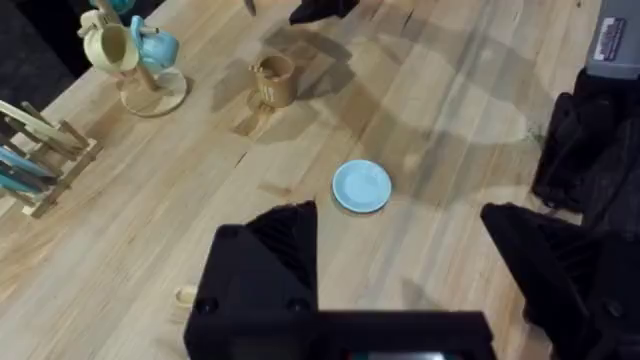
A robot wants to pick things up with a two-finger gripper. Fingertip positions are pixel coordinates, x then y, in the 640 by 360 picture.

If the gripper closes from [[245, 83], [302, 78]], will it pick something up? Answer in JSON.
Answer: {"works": true}

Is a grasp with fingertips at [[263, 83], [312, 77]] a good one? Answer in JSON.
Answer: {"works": false, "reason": "finger_hits_object"}

